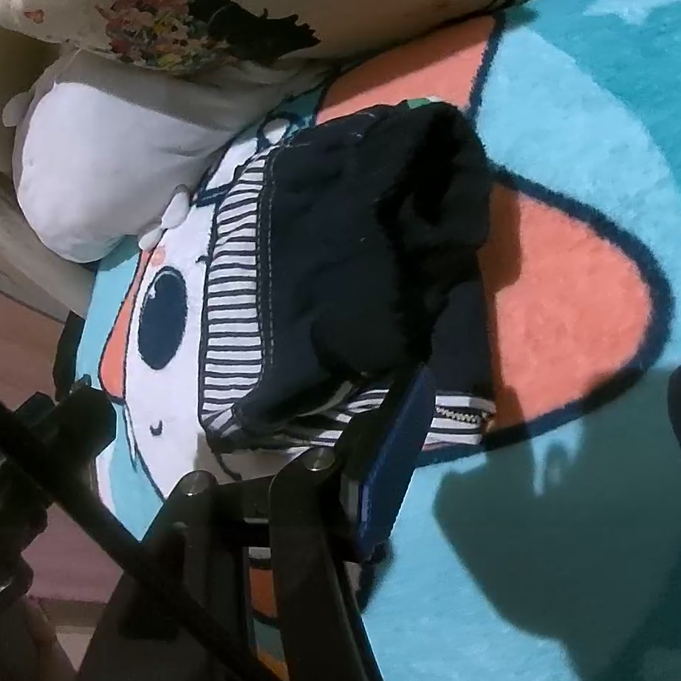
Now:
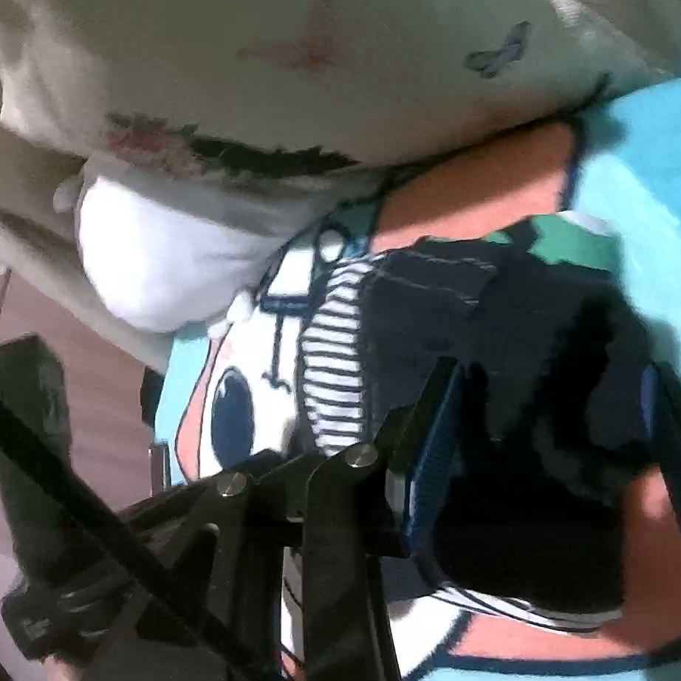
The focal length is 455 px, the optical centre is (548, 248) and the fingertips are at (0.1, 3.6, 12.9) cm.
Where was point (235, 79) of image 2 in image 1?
out of view
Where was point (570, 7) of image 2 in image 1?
out of view
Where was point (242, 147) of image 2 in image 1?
[236, 7]
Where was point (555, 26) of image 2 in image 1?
out of view
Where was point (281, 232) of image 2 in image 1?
[229, 126]
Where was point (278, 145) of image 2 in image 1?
[265, 10]
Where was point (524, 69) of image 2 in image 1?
out of view
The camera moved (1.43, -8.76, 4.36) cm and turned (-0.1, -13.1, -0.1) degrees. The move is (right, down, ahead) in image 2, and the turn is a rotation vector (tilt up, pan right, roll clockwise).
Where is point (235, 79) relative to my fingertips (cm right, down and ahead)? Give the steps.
Same point in image 1: out of view, so can't triangulate
Estimated depth ≈ 12.9 cm
Right of the camera ≈ -11.5 cm
Down from the camera ≈ -6.2 cm
From the fingertips = (right, down, depth) - fingertips = (-11.5, -6.2, 12.9) - (0.1, 3.6, 12.9) = (-11.6, -9.8, 0.0) cm
Between the fingers? no
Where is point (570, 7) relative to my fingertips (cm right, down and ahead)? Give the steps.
Same point in image 1: out of view, so can't triangulate
Estimated depth ≈ 17.6 cm
Right of the camera ≈ 0.9 cm
Down from the camera ≈ -10.4 cm
From the fingertips = (right, down, depth) - fingertips = (0.9, -10.4, 17.6) - (0.1, 3.6, 12.9) = (0.8, -14.0, 4.7) cm
Between the fingers? no
